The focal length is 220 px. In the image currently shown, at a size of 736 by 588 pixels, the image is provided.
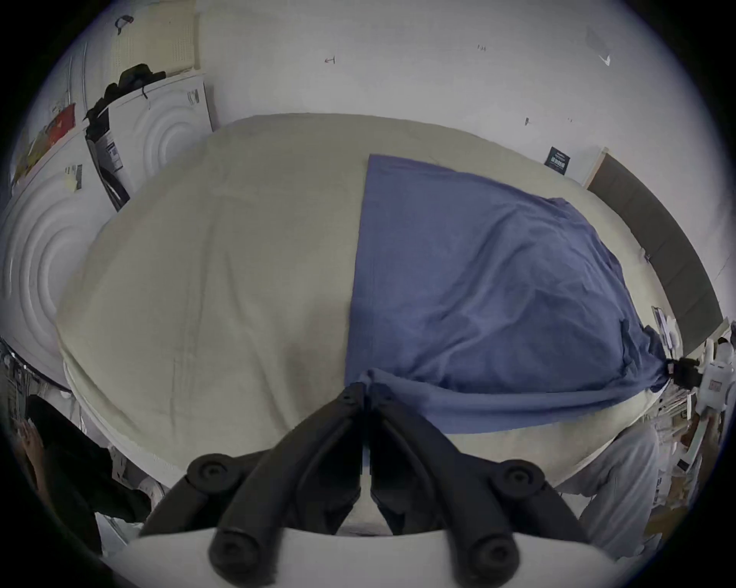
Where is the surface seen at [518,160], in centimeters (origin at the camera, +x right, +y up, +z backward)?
(61.2, 55.3, -64.0)

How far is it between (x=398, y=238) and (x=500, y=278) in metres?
0.13

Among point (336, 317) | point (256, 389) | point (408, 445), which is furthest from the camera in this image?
point (336, 317)

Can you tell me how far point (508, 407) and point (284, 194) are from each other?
374 mm

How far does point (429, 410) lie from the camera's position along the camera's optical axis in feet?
0.45

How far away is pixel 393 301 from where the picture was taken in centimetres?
20.4

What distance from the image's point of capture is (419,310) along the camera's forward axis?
200 millimetres

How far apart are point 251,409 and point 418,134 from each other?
0.80 metres

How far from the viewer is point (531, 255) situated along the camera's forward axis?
25.3 centimetres

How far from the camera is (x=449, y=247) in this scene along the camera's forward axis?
252 mm

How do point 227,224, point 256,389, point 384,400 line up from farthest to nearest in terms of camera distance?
point 227,224 → point 256,389 → point 384,400

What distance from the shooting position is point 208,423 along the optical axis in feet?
0.43

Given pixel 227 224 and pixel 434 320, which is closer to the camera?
pixel 434 320

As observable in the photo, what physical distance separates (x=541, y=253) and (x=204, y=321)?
0.44m

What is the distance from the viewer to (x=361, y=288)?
0.692 feet

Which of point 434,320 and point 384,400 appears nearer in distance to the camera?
point 384,400

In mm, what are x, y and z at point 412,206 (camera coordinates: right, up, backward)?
(63, 129, -296)

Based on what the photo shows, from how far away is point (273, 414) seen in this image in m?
0.14

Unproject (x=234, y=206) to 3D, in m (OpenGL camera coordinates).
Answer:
(-0.202, 0.134, -0.272)

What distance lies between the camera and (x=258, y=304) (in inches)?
7.55

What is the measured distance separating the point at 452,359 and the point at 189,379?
0.781ft

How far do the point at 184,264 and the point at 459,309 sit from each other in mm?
326

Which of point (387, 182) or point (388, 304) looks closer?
point (388, 304)
